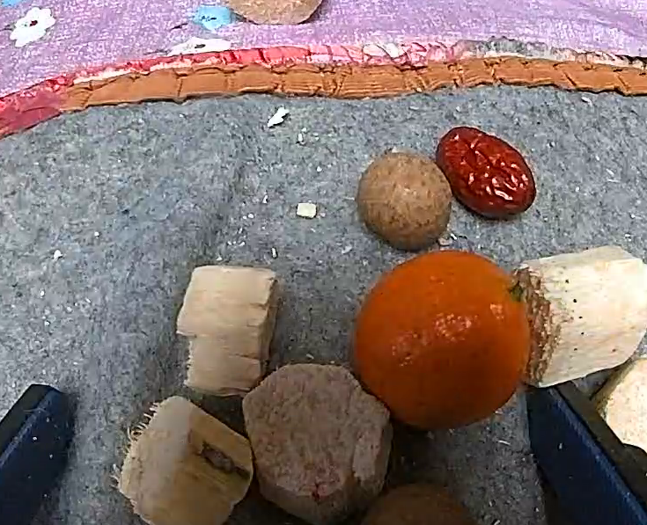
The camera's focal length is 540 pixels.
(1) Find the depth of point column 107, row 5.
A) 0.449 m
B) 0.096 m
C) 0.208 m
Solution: C
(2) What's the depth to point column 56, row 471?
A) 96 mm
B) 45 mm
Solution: A
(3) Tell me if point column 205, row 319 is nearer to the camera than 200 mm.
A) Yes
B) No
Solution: A
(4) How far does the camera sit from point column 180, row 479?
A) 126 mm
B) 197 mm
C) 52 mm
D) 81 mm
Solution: D
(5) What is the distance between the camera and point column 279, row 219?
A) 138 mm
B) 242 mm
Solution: A
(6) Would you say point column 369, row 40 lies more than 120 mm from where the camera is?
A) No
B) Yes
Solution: B
